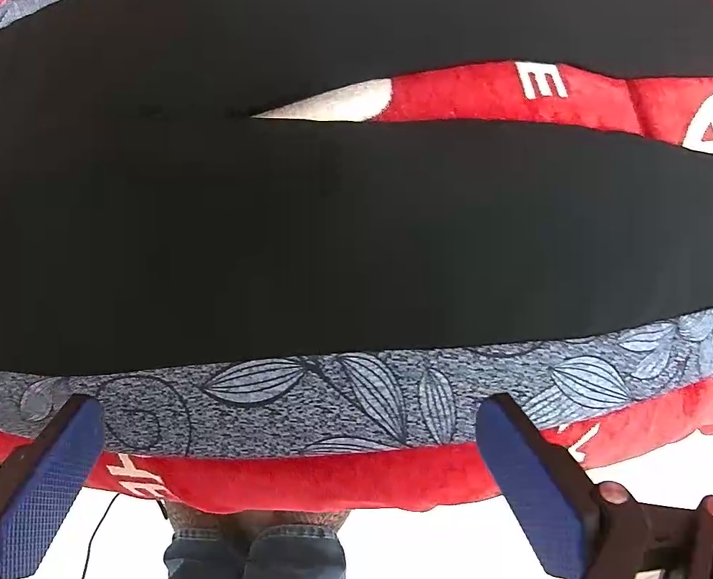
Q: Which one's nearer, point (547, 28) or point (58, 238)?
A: point (58, 238)
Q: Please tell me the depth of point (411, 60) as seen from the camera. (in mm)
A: 237
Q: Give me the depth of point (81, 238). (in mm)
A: 212
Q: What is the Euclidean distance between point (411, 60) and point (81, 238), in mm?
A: 220
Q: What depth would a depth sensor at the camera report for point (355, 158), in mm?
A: 224
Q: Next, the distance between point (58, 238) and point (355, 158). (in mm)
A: 176
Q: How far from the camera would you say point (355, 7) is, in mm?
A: 237
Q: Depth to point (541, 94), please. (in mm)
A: 240
